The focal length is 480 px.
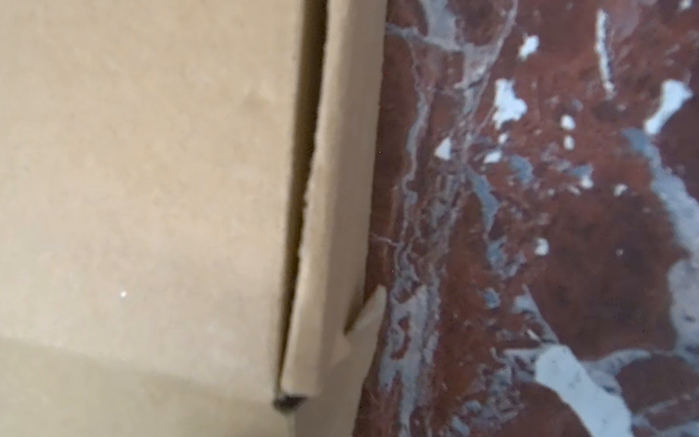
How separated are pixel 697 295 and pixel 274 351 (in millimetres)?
86

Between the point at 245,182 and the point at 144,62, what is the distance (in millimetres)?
26

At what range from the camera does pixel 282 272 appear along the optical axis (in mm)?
76

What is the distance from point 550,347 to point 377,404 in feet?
0.133

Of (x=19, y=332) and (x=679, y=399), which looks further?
(x=679, y=399)

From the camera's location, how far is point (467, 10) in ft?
0.376

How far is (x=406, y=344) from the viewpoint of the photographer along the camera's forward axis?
0.399 feet

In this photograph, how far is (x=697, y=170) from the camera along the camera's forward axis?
11.0 centimetres

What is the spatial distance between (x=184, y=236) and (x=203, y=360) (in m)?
0.020

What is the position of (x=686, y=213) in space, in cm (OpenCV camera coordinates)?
(6.4, -0.1, 11.0)

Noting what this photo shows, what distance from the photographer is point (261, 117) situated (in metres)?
0.075

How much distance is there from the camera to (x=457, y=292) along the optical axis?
0.390ft

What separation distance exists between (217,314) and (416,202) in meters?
0.058

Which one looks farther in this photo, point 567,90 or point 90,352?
point 567,90

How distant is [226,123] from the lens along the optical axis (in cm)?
7.5

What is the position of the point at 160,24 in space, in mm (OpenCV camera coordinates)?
(-32, -30, 76)

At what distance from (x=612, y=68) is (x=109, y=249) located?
0.344 feet

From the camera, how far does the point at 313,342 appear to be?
78 mm

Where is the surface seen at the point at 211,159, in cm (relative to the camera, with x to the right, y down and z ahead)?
(-2.3, -0.9, 7.6)

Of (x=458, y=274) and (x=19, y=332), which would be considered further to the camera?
(x=458, y=274)

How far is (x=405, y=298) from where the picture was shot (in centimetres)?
12.1
